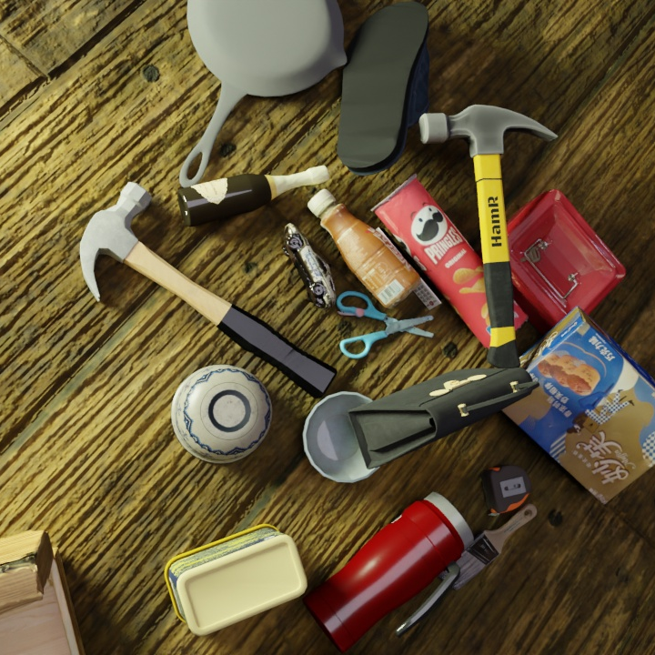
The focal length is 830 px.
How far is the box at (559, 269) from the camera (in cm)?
110.3
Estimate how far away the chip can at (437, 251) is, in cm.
106.0
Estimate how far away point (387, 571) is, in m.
0.923
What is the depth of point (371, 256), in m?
1.000
